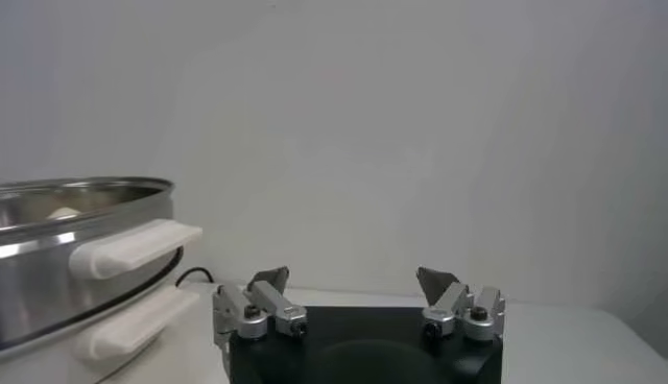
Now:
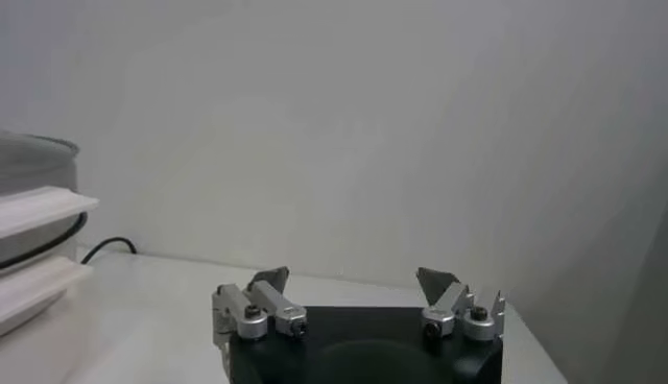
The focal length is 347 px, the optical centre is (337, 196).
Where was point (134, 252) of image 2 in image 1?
[211, 280]
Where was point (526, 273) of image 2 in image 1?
[627, 278]
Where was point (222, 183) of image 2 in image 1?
[292, 207]
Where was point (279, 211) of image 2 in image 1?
[349, 230]
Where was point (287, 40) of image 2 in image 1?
[346, 62]
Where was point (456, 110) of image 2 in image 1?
[527, 109]
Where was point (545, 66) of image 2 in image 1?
[623, 51]
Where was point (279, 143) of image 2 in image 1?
[345, 163]
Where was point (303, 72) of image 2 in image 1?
[364, 91]
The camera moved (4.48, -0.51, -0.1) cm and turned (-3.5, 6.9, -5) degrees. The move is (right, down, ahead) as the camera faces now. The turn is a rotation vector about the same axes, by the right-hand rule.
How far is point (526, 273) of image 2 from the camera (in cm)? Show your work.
In image 1: (627, 278)
Lens distortion: small
Corrected for the turn = (627, 278) rotated by (3.5, -6.9, 5) degrees = (553, 271)
Disparity in x = 553 - 526 = 27 px
Pixels from centre = 553 - 337 = 216 px
Depth = (focal length × move right - pixels from centre × move ahead) / disparity = (347 × 4.48 - 216 × (-0.1)) / 27 = (1554.56 - (-21.6)) / 27 = 1576.16 / 27 = 58.4 cm
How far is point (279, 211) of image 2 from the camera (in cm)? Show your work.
In image 1: (349, 230)
Lens distortion: small
Corrected for the turn = (349, 230) rotated by (3.5, -6.9, 5) degrees = (305, 208)
Disparity in x = 305 - 279 = 26 px
Pixels from centre = 305 - 337 = -32 px
Depth = (focal length × move right - pixels from centre × move ahead) / disparity = (347 × 4.48 - (-32) × (-0.1)) / 26 = (1554.56 - 3.2) / 26 = 1551.36 / 26 = 59.7 cm
